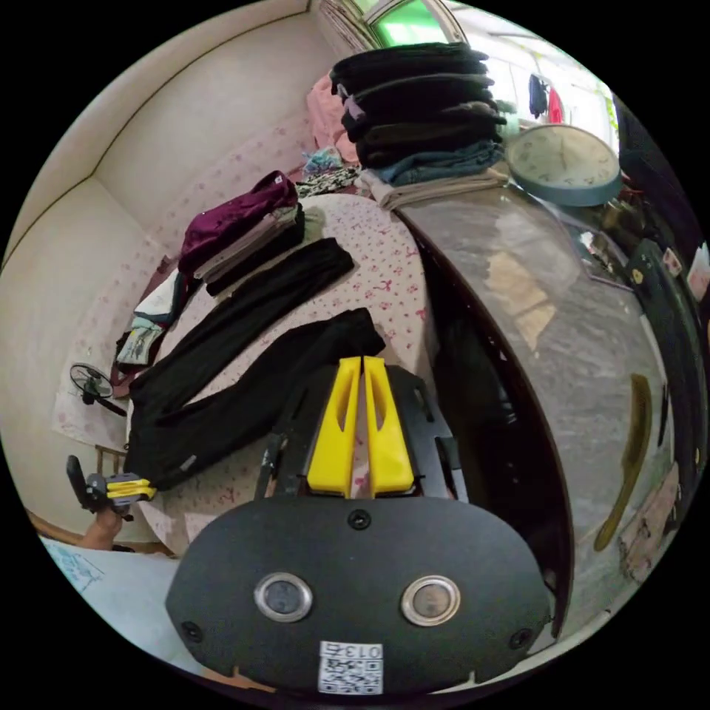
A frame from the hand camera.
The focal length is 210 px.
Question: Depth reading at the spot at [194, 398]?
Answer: roughly 37.0 centimeters

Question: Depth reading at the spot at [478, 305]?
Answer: roughly 23.1 centimeters

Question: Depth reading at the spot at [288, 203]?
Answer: roughly 39.1 centimeters

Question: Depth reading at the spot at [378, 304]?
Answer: roughly 30.2 centimeters

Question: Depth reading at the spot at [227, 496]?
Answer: roughly 25.1 centimeters

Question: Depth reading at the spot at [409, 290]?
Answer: roughly 29.3 centimeters

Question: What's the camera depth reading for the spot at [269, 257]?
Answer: roughly 48.0 centimeters

